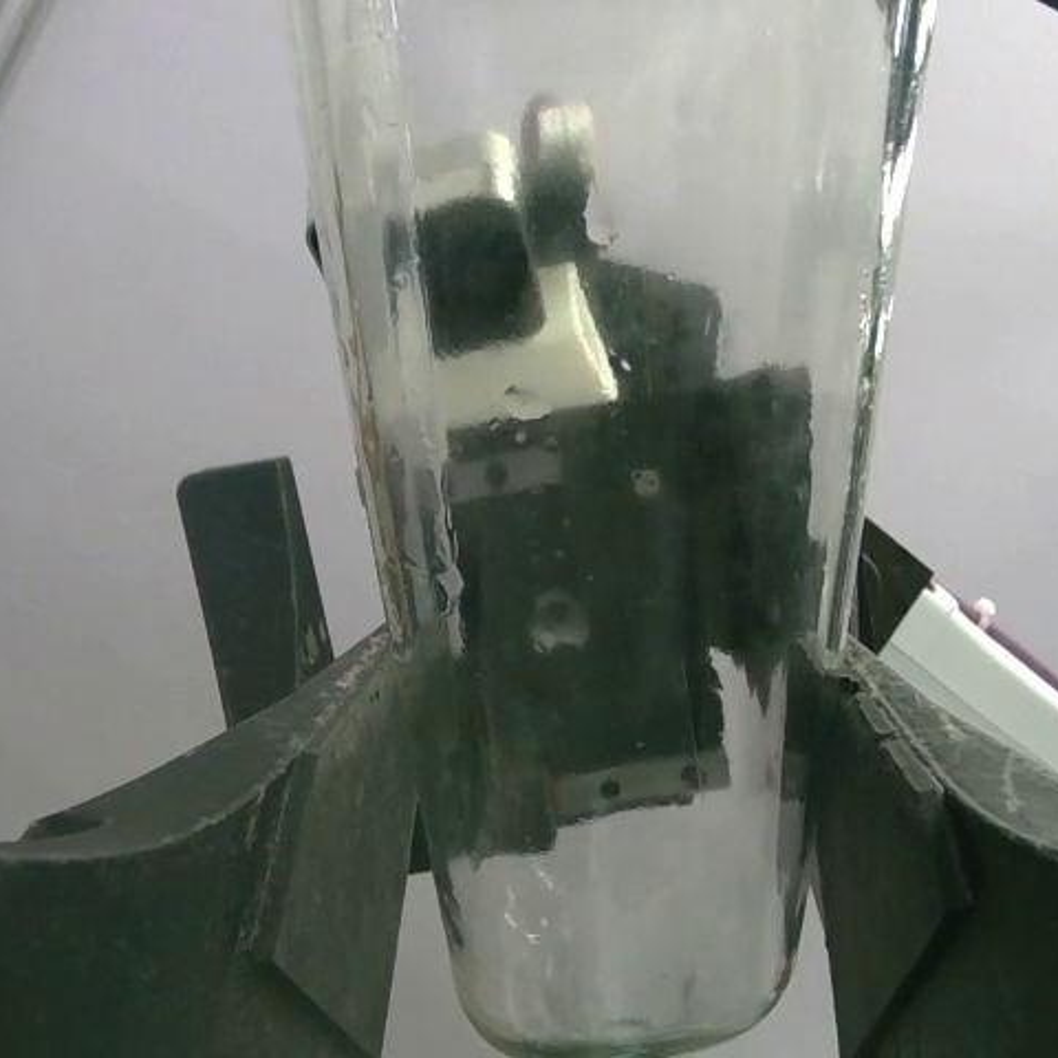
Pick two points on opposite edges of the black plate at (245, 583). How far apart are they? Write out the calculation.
Physical span ≈ 2.3 cm
Edges: (201, 601), (315, 576)
Apparent span = √((315 - 201)² + (601 - 576)²) = 117 px
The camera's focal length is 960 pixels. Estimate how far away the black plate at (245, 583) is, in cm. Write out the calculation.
Distance = focal length · physical span / apparent span = 960 · 2.3 / 117 = 18.9 cm
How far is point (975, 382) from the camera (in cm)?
70.8
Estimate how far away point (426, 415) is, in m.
0.091
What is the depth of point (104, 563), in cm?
70.5
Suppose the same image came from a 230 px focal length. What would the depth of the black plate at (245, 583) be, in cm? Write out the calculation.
Distance = focal length · physical span / apparent span = 230 · 2.3 / 117 = 4.5 cm
